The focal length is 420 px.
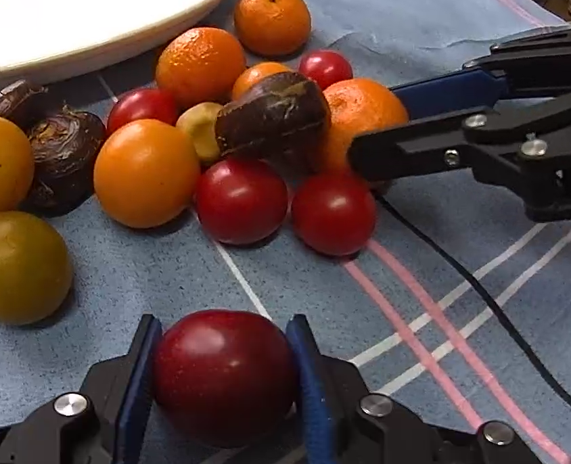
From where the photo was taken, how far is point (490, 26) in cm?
30.3

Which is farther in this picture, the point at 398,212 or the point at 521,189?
the point at 398,212

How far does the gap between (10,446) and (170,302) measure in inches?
3.05

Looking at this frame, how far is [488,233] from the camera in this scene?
0.17 m

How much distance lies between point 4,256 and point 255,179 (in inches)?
3.32

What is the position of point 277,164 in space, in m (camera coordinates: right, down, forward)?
(-0.003, -0.028, 0.168)

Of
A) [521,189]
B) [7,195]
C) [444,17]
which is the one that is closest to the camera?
[521,189]

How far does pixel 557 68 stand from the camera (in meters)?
0.13

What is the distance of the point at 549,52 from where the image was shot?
135mm

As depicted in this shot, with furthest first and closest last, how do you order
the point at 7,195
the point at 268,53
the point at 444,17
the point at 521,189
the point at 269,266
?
the point at 444,17 > the point at 268,53 > the point at 269,266 > the point at 7,195 > the point at 521,189

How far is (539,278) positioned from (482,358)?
49mm

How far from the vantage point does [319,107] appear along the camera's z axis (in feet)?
0.43

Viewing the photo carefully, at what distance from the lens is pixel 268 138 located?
13.1cm

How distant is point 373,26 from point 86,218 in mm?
232

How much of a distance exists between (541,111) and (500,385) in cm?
9.0

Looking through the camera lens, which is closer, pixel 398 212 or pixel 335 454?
pixel 335 454

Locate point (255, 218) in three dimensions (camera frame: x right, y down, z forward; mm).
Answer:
(-10, -5, 138)

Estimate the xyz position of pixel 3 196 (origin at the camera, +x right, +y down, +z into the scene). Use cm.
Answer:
(-9.2, -1.2, 11.4)

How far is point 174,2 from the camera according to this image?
0.24m

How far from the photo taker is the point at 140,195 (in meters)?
0.13

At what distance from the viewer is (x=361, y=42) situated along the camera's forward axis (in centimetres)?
22.4

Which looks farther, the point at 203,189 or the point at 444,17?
the point at 444,17

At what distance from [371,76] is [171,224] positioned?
0.15 metres
